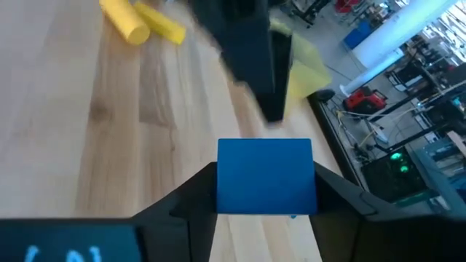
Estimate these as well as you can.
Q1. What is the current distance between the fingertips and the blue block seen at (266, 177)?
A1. 2.1cm.

